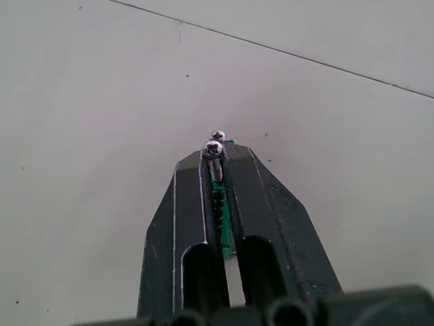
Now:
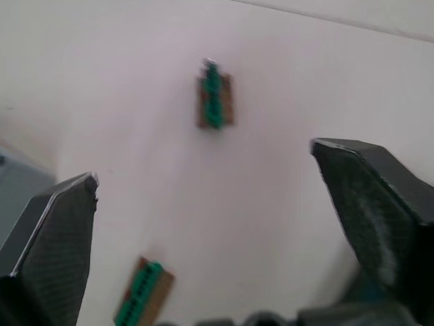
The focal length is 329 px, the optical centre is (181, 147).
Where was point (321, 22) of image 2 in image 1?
[387, 78]
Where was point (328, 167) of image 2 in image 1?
on the gripper
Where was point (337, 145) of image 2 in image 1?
on the gripper
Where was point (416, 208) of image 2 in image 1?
on the gripper
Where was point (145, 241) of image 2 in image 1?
out of view
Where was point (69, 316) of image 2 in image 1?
on the gripper
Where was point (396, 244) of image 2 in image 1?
on the gripper
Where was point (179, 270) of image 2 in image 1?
out of view
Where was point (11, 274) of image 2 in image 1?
on the gripper
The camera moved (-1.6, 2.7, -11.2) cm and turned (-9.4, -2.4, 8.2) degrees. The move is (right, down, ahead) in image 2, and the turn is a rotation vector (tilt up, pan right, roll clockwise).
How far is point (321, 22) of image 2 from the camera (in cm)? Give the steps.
Same point in image 1: (387, 78)
Lens distortion: small
Corrected for the turn = (387, 78) rotated by (9.4, 2.4, -8.2) degrees = (402, -17)
Disparity in x = 402 − 321 = 81 px
Pixels from centre = 402 − 181 = 221 px
Depth = (focal length × move right − pixels from centre × move ahead) / disparity = (329 × (-1.6) − 221 × (-11.2)) / 81 = (-526.4 − (-2475.2)) / 81 = 1948.8 / 81 = 24.1 cm
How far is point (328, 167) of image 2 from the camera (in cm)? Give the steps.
Same point in image 1: it moves with the camera, so can't triangulate
Depth by eye ≈ 9.1 cm
